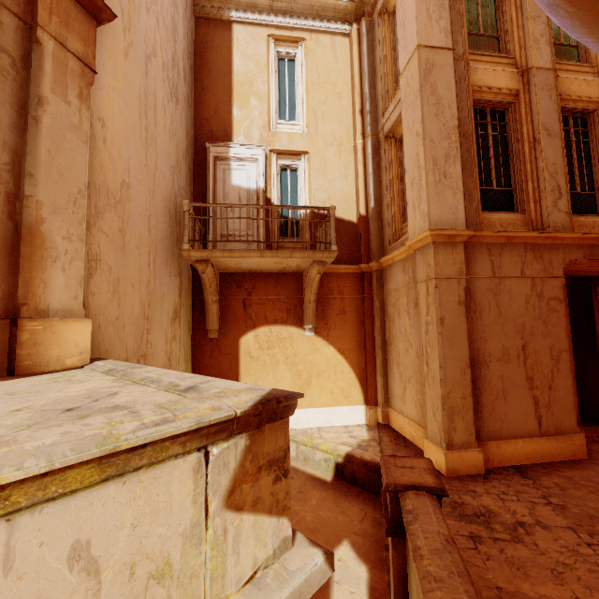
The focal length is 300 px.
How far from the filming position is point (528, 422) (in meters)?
5.99

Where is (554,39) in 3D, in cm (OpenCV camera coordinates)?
(640, -652, 752)

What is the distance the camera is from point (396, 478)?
3.09m

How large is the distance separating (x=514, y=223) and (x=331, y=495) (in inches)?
279

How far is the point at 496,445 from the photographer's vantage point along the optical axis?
19.1 feet

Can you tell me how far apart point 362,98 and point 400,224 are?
447 centimetres

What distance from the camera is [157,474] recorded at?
48.3 inches

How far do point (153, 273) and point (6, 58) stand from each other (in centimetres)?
352

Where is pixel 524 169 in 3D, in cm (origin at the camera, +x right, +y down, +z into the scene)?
(511, -295, 680)

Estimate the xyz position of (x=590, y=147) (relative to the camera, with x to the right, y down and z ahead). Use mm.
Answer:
(7141, -3737, 7359)

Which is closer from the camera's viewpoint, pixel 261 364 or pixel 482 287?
pixel 482 287

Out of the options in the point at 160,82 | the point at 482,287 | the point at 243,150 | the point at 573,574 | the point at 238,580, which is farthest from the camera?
the point at 243,150

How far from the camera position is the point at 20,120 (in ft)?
10.5

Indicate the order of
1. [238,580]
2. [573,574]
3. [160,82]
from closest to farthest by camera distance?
[238,580] < [573,574] < [160,82]

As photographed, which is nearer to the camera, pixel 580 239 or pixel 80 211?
pixel 80 211

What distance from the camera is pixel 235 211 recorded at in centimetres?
876

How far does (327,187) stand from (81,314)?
25.0ft

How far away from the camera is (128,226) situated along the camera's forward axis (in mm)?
5062

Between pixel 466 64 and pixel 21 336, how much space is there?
9218mm

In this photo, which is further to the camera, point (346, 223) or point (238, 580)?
point (346, 223)

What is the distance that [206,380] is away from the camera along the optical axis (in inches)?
83.7

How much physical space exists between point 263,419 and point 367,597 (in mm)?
4531

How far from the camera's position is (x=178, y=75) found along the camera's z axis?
768 centimetres
